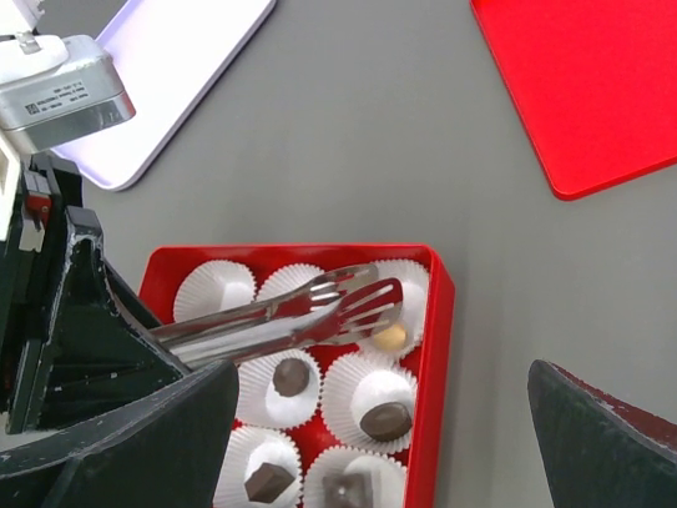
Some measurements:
What distance lies between the red tray @ column 171, row 265 and the tips of the gripper?
33.6 cm.
Check whether the chocolate @ column 387, row 423 sits less than 9.8 cm away from the jaw tips. Yes or no?
No.
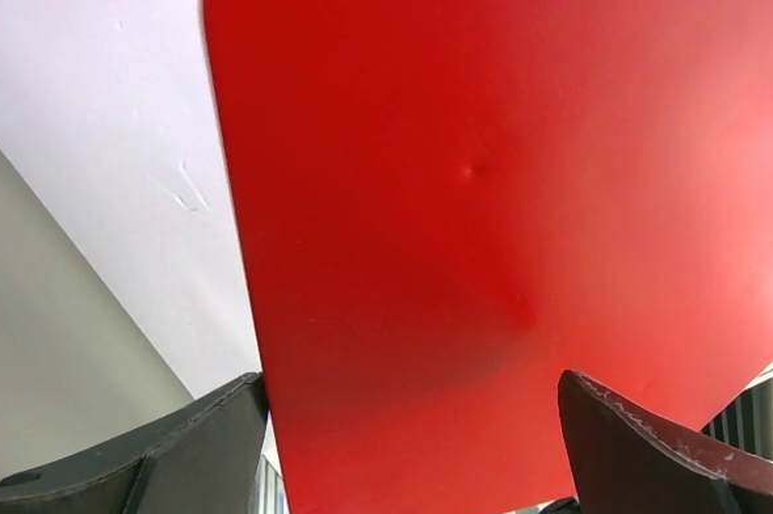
What distance lies between the red tray @ column 494, row 196 and the tips of the gripper?
6.0 cm.
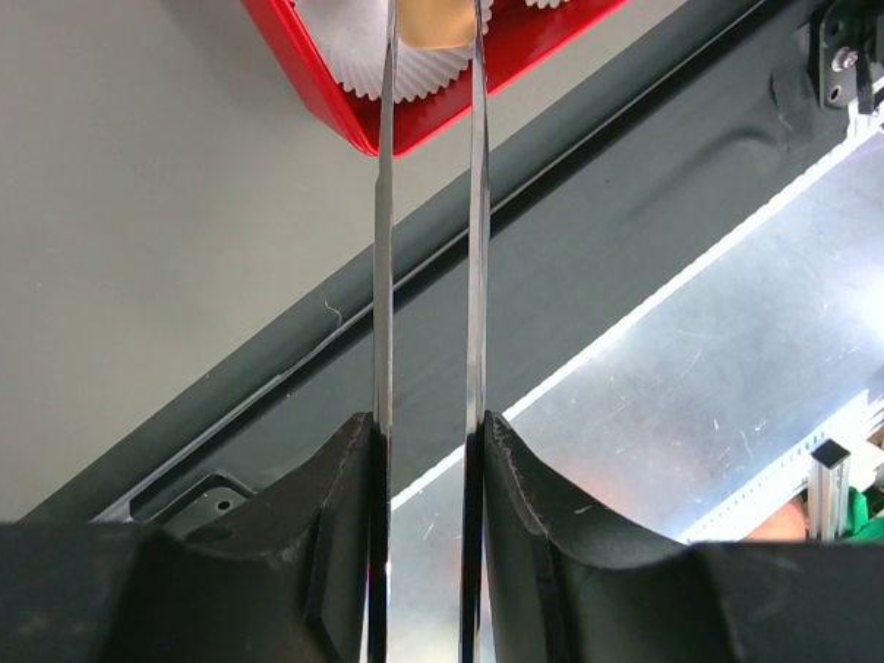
What distance lies between the red box @ column 524, row 35 and the tips of the gripper?
15.7 cm.
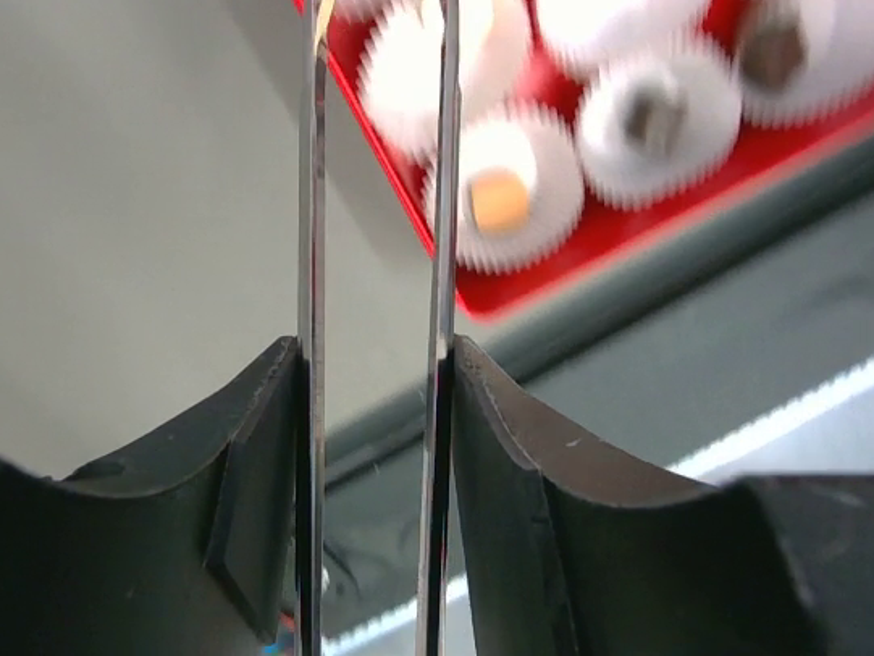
What distance lies between the red box @ column 766, row 155 and the tips of the gripper?
23.1 cm.
